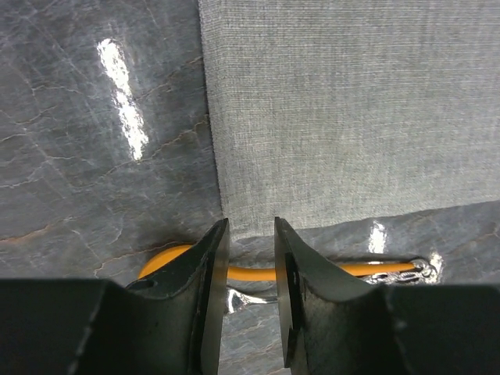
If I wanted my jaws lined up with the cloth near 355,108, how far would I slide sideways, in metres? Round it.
right by 0.05 metres
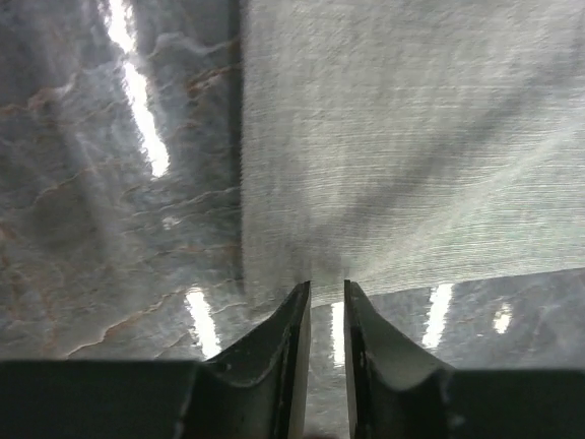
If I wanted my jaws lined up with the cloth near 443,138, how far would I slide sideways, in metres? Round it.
right by 0.04 metres
